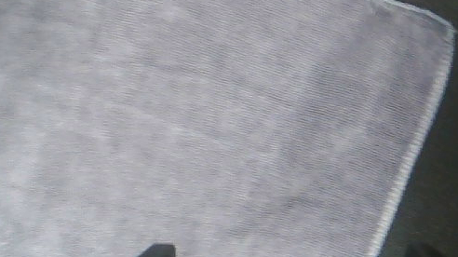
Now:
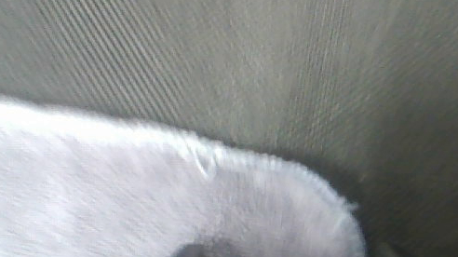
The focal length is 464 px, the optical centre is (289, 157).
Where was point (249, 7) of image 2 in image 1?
out of view
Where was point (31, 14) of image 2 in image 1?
out of view
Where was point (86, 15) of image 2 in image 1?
out of view
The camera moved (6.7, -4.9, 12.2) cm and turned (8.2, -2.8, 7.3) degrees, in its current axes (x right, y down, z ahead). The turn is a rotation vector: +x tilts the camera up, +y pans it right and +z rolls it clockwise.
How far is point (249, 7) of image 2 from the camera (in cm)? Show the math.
Match in image 1: out of view, so can't triangulate
Depth by eye ≈ 13.1 cm
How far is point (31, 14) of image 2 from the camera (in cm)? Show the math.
Match in image 1: out of view, so can't triangulate
Depth by eye ≈ 13.1 cm
